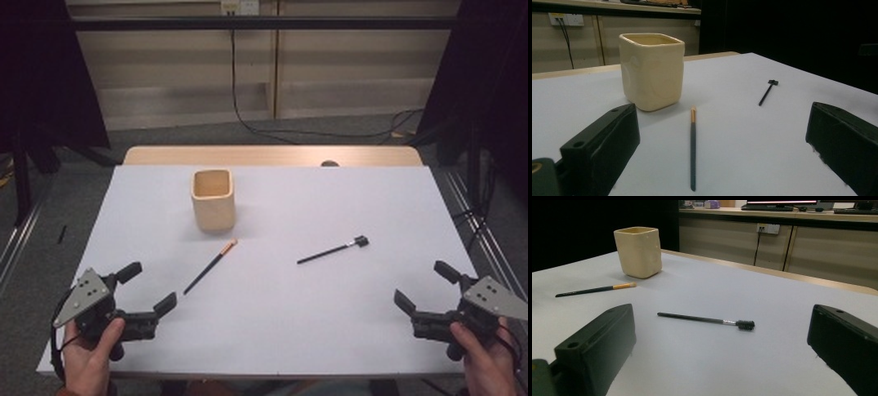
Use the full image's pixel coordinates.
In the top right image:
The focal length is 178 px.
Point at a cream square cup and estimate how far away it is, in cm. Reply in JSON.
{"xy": [652, 69], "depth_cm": 25.4}
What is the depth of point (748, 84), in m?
0.45
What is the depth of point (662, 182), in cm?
18.8
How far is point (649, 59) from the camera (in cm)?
24.4
